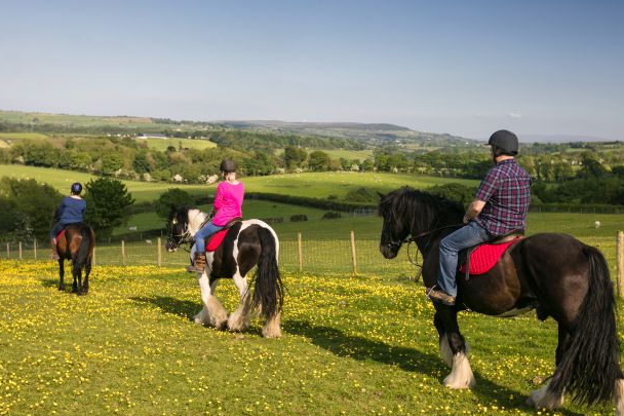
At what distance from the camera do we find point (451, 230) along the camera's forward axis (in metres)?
9.47

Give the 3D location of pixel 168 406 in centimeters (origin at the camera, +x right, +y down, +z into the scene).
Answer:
(-216, 299, 820)

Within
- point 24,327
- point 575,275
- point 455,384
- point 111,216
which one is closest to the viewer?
point 575,275

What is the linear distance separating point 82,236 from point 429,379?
12169mm

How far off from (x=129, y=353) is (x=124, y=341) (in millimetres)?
1082

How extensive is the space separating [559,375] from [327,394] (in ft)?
11.4

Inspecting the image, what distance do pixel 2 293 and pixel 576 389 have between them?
57.1 ft

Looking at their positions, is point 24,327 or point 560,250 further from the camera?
point 24,327

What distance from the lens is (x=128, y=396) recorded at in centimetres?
851

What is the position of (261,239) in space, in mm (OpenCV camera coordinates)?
(-1158, 730, 12408)

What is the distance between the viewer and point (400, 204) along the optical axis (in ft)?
32.2

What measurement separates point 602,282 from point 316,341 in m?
6.43

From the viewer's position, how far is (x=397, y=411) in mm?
8060

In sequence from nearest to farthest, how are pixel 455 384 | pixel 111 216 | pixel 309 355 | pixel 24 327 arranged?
pixel 455 384 < pixel 309 355 < pixel 24 327 < pixel 111 216

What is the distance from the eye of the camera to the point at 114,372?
9.68m

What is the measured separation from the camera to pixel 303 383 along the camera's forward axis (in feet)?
30.1

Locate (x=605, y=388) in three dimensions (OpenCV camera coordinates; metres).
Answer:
(4.04, 2.49, 7.45)

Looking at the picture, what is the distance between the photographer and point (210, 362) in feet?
34.2

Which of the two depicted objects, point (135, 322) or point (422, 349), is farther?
point (135, 322)

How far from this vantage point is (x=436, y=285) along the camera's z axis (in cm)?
911

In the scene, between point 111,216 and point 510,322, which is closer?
point 510,322

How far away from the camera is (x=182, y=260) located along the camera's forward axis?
39510 mm

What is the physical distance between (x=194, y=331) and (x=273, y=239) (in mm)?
2944
